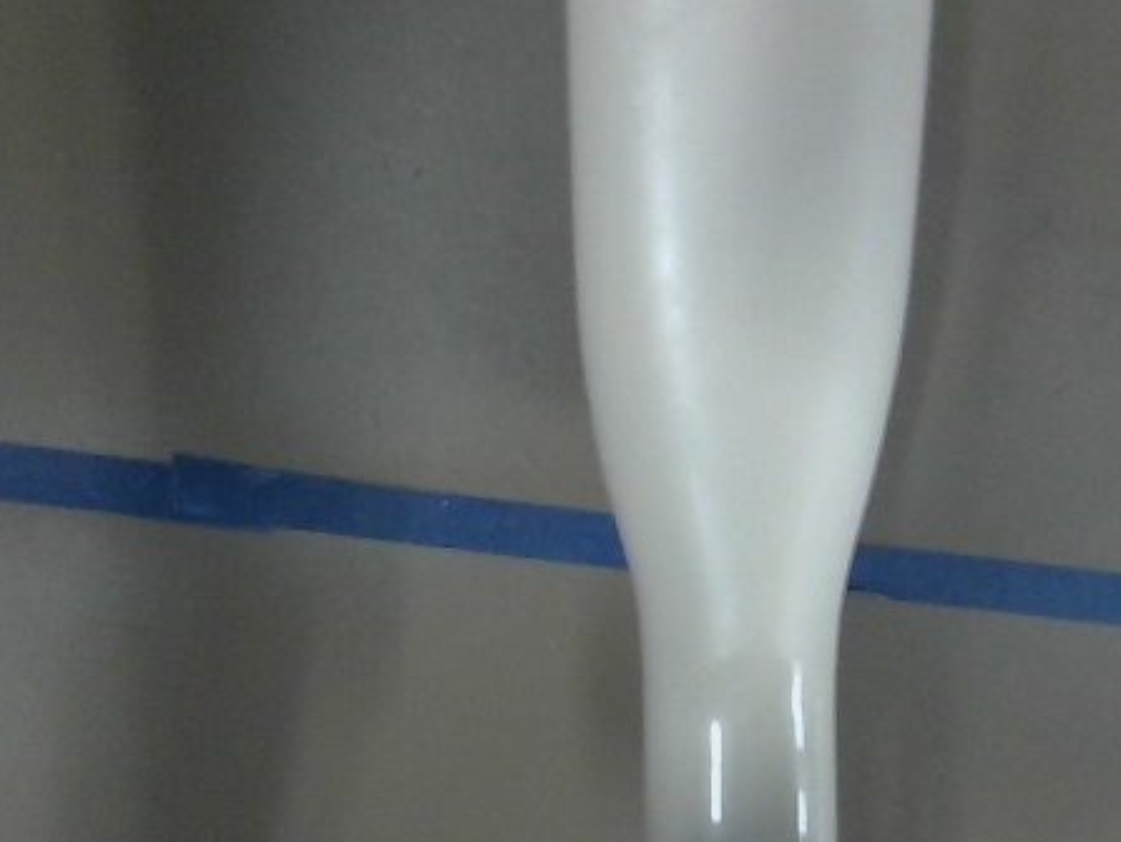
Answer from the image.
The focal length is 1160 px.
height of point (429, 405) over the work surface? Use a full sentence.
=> Measured up from the work surface, point (429, 405) is at 0cm.
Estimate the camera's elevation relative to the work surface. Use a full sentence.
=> The lens's height over the work surface is 19cm.
